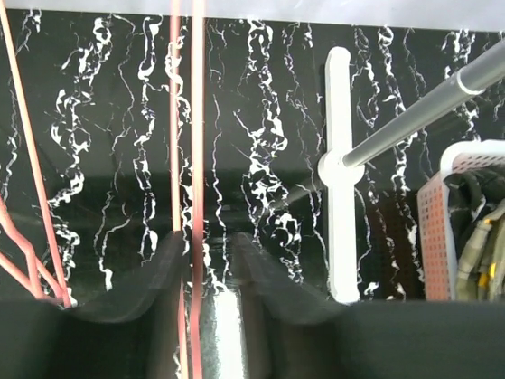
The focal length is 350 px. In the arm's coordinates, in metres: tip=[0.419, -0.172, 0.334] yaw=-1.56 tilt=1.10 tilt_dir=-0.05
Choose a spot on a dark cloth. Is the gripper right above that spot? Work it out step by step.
Dark cloth: pixel (475, 190)
Going straight down, the gripper lands at: (181, 265)
Gap right in the picture ≈ 0.306 m
Gap up in the picture ≈ 0.080 m
Picture right, in the arm's axes = (cos(yaw), sin(yaw)) = (cos(-1.56), sin(-1.56)) = (0.011, -1.000)
Picture up, in the arm's axes = (-sin(yaw), cos(yaw)) = (1.000, 0.011)
Move = gap right * picture right + gap up * picture up = 0.306 * (0.011, -1.000) + 0.080 * (1.000, 0.011) = (0.083, -0.305) m
Target = tip + move = (0.419, -0.172) + (0.083, -0.305) = (0.502, -0.477) m
Length of the move = sqrt(0.083^2 + (-0.305)^2) = 0.316 m
Lined up (within 0.02 m)? 0.316 >= 0.02, so no
